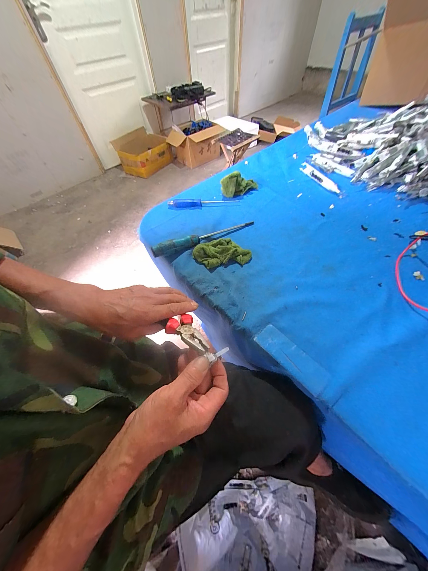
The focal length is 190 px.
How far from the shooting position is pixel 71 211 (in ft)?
5.370

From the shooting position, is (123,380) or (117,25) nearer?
(123,380)

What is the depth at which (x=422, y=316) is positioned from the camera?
1.058 ft

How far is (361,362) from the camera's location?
0.955 ft

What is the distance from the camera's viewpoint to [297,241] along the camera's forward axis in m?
0.441

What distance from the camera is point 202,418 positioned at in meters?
0.227

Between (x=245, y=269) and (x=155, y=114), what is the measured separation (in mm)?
2362

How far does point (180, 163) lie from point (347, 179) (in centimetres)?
206.1

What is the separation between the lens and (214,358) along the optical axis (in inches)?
10.53

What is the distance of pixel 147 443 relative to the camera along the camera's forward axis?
0.201 metres

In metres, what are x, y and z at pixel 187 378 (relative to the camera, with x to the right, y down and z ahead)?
(-0.033, 0.116, 0.241)

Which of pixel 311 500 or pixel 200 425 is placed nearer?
pixel 200 425

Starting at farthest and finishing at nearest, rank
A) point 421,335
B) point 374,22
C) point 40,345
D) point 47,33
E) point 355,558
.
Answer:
point 47,33 > point 374,22 > point 355,558 > point 421,335 > point 40,345

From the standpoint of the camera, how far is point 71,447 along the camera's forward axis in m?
0.236

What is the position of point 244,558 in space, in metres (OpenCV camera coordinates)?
(0.089, 0.798, 0.568)

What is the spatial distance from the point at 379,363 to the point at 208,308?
0.921ft

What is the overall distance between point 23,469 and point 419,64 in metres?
1.588

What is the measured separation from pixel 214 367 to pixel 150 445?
0.110 meters

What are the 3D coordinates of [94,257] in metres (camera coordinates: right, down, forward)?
(-0.823, -0.195, 1.338)

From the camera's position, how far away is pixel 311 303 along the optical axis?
1.150 ft

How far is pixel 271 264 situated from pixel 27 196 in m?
2.252

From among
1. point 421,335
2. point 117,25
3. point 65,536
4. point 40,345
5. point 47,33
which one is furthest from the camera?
point 117,25

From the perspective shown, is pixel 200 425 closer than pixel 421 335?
Yes
